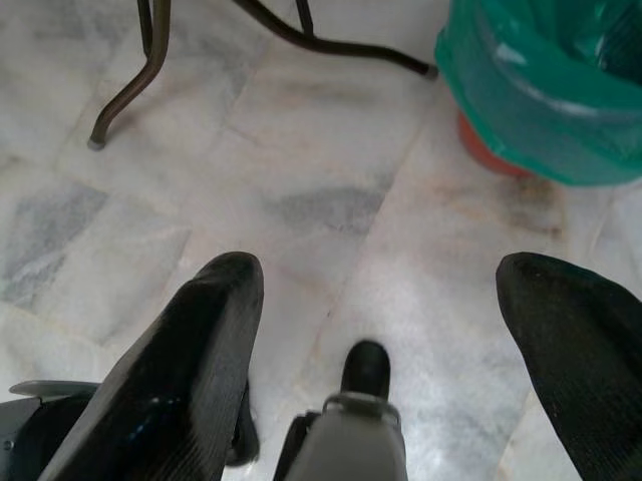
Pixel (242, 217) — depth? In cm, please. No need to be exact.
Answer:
70cm
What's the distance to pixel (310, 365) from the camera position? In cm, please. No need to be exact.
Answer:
64cm
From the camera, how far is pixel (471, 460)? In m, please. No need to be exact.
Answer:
0.59m
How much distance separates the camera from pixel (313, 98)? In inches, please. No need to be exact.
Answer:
29in
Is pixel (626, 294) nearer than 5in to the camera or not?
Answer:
yes
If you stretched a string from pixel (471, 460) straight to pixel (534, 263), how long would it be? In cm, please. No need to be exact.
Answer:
62cm
